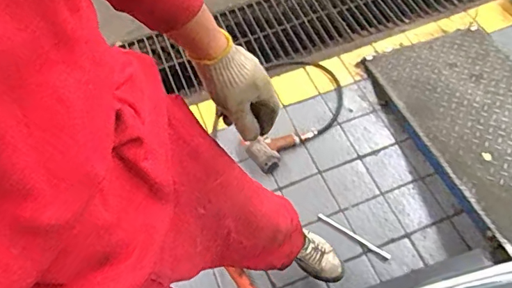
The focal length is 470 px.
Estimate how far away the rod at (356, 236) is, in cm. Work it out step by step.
Edges: (317, 215), (390, 258)
Real size ≈ 26.8 cm
Apparent size = sqrt((390 - 317)^2 + (258 - 215)^2) = 85 px
Depth = focal length * real size / apparent size = 470 * 26.8 / 85 = 148.2 cm
